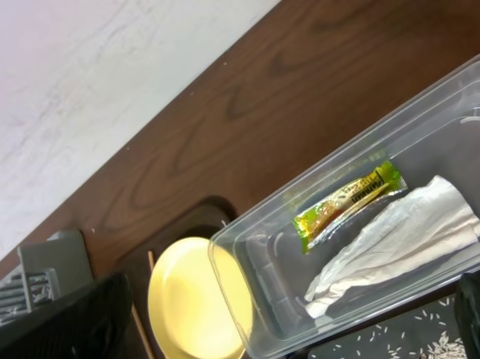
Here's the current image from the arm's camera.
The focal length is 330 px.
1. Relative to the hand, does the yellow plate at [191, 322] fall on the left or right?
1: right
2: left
2
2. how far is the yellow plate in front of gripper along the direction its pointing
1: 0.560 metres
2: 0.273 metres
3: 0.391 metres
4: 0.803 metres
2
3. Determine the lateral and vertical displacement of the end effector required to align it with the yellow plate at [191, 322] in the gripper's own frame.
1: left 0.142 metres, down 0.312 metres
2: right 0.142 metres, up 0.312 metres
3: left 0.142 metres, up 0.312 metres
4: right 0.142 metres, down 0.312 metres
1
